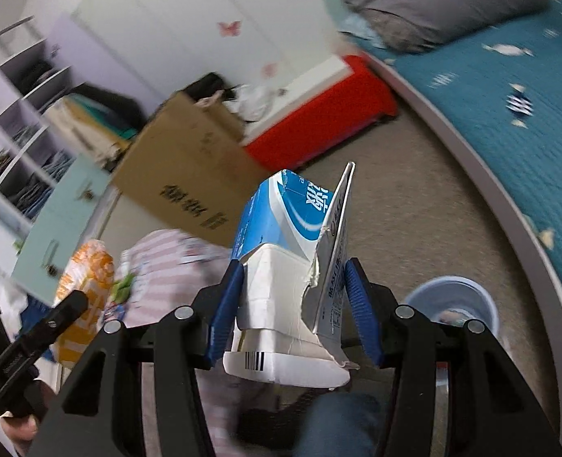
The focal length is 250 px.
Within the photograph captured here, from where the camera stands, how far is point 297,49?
1148 mm

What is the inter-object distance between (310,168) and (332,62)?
620 mm

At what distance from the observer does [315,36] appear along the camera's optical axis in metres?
1.077

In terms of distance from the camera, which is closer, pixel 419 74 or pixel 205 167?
pixel 419 74

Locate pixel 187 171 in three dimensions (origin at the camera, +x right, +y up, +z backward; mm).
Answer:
(-381, 221, -956)

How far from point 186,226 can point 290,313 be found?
3.999ft

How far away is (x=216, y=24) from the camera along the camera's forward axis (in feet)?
3.283

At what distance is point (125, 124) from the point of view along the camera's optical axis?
3.453ft

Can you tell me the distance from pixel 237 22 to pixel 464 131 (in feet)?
4.101

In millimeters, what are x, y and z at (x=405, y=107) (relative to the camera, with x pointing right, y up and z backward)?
(676, 649, -1133)

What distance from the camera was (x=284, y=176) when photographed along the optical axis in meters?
0.145

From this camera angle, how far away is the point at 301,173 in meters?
1.439

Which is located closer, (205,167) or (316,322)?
(316,322)

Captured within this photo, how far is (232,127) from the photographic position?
1221 mm

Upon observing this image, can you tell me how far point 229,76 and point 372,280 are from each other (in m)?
1.314

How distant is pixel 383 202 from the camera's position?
98.8cm

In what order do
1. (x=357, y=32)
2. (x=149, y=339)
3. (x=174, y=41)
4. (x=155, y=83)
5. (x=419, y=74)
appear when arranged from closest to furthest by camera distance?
(x=149, y=339) < (x=419, y=74) < (x=357, y=32) < (x=174, y=41) < (x=155, y=83)
